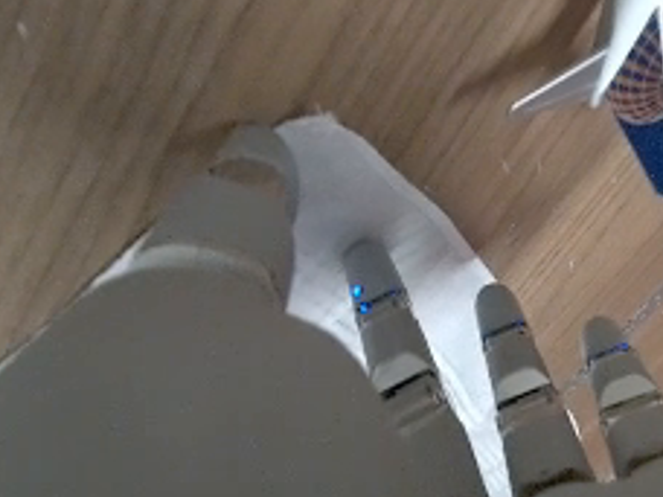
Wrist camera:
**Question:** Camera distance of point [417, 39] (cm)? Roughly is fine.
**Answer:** 15 centimetres.

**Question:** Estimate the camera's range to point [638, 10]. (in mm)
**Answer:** 142 millimetres.

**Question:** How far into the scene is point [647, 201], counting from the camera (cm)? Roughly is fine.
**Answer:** 25 centimetres.

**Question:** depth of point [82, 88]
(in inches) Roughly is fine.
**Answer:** 5 inches.

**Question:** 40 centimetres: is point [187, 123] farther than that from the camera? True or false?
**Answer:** False.

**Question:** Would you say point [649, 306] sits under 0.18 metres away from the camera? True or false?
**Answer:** False.

